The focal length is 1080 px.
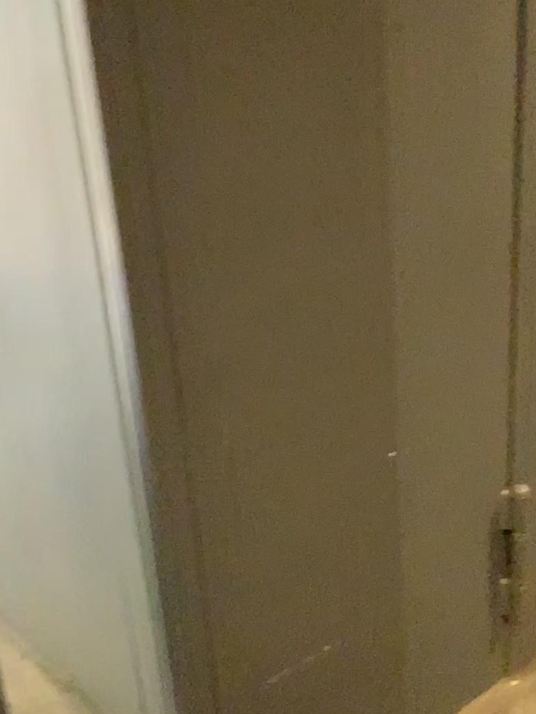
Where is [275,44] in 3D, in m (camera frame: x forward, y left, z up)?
(1.41, -0.01, 0.40)

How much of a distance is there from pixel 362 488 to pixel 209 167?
0.64m

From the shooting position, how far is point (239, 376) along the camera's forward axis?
151 cm

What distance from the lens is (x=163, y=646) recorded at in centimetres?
157

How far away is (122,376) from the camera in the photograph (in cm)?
141

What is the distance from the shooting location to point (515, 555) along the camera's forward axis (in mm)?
2155

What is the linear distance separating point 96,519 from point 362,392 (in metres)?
0.52

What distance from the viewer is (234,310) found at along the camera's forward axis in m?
1.48

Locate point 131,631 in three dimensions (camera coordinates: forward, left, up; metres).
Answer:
(1.82, 0.23, -0.46)

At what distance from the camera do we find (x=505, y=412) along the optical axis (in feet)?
6.56

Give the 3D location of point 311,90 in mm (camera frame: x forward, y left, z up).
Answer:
(1472, -59, 359)

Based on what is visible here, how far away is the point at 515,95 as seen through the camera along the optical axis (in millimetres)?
1783

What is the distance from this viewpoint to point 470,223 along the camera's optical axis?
1.80m

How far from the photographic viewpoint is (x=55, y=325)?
174 cm
